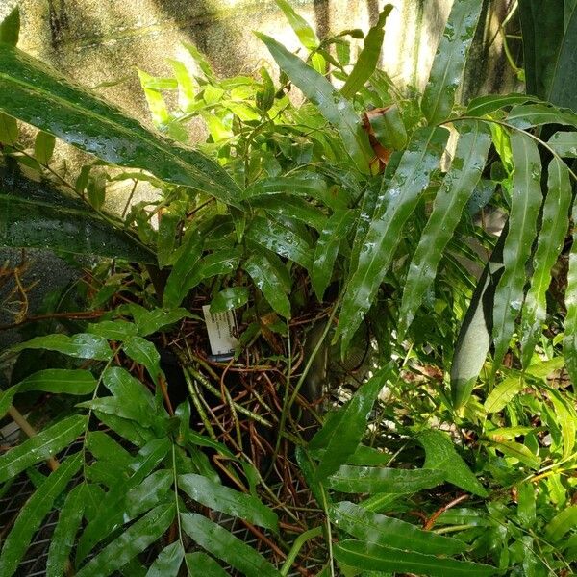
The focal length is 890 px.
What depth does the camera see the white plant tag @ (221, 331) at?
108.3 centimeters.
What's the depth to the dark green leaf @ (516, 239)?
That's 86.3 centimeters.
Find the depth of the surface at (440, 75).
88.8 centimeters or so.
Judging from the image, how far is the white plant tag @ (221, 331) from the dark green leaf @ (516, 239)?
About 38.8 centimeters.
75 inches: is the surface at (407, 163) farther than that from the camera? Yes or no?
No
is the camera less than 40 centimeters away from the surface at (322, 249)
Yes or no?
No
